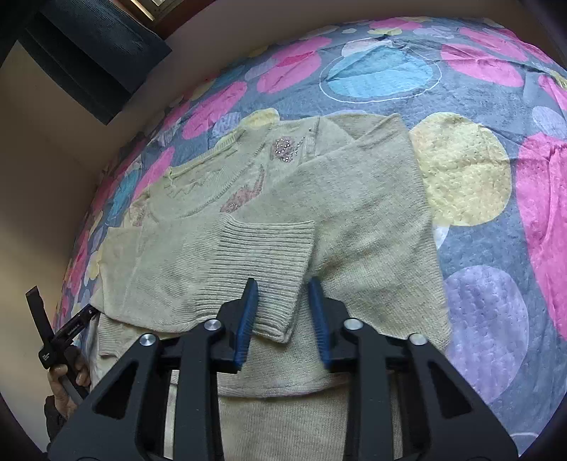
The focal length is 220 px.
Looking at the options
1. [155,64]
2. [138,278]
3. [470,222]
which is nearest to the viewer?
[470,222]

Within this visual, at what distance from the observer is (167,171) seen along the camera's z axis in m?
0.32

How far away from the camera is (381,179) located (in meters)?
0.14

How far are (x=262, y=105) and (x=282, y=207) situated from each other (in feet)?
0.66

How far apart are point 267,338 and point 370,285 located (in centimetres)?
6.4

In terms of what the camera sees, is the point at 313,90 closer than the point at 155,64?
Yes

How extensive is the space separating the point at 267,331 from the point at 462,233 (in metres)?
0.13

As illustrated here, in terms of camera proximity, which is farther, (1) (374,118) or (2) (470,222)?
(1) (374,118)

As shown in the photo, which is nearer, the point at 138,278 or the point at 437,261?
the point at 437,261

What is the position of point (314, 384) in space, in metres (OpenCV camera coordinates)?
(0.016, 0.079, 0.092)

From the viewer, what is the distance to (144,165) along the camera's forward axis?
425 mm

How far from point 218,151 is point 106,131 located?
2.858 ft

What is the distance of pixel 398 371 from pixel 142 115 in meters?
0.95

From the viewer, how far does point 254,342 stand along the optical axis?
118mm

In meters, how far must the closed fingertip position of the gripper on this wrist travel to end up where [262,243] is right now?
0.04

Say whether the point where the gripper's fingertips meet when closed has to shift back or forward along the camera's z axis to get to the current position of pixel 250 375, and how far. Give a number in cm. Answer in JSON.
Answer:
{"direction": "back", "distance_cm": 2.0}

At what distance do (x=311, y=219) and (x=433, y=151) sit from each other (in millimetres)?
105

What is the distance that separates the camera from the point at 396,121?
149 mm

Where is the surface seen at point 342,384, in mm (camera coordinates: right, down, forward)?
(31, 78, 89)

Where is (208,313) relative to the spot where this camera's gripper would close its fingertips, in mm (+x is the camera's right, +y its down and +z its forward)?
(-52, 21, 8)

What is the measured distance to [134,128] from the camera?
0.68m

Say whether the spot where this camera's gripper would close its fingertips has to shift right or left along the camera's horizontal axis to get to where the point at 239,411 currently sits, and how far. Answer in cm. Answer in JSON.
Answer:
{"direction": "left", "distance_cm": 2.8}

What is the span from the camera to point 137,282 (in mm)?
207

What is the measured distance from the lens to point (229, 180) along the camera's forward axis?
21.5 cm

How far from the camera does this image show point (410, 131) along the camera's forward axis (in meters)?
0.14

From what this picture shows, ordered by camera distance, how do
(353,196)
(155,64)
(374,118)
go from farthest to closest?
(155,64) → (374,118) → (353,196)

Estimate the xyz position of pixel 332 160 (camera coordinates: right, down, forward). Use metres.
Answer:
(0.038, -0.054, 0.161)
